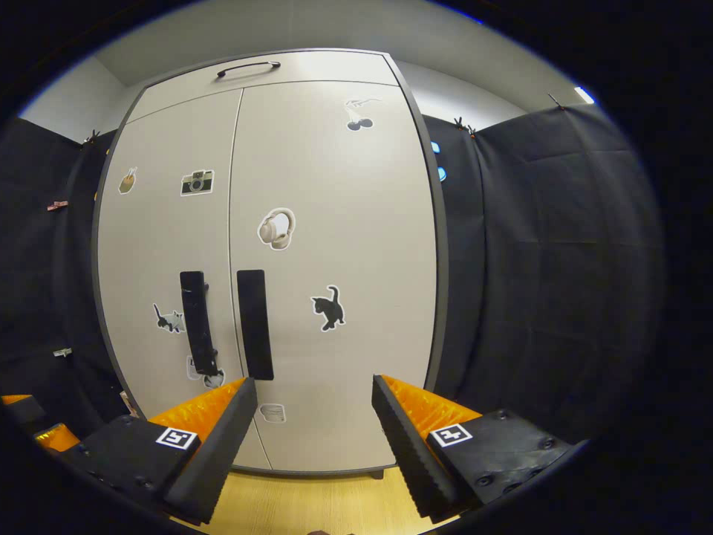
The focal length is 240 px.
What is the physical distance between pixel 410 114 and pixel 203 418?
421mm

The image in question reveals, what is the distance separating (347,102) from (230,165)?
7.54 inches

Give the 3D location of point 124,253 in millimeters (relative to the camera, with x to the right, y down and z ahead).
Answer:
(-318, -27, 212)

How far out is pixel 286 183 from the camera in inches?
9.98

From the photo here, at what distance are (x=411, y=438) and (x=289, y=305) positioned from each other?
0.217 metres

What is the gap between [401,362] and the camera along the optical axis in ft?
0.946

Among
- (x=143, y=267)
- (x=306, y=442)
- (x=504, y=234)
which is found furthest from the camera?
(x=504, y=234)

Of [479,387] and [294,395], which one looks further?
[479,387]

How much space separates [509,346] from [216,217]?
3.396 feet

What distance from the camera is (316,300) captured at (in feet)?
0.875

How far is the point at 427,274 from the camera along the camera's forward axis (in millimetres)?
285

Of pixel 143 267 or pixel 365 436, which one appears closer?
pixel 143 267

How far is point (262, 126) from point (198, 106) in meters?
0.133

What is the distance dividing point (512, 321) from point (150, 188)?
1.118m

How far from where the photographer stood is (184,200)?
0.230 metres

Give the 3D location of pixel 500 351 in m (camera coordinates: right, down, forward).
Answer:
(0.609, 0.369, 0.787)

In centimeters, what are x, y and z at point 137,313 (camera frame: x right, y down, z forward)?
(-30.5, 7.5, 22.3)

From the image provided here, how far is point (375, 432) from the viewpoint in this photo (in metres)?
0.294

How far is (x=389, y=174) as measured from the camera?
0.894ft

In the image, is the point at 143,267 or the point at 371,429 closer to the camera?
the point at 143,267

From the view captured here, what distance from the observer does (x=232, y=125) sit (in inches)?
9.23

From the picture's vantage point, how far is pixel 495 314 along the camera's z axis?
83.2cm

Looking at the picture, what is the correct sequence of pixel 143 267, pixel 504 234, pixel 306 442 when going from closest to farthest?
1. pixel 143 267
2. pixel 306 442
3. pixel 504 234
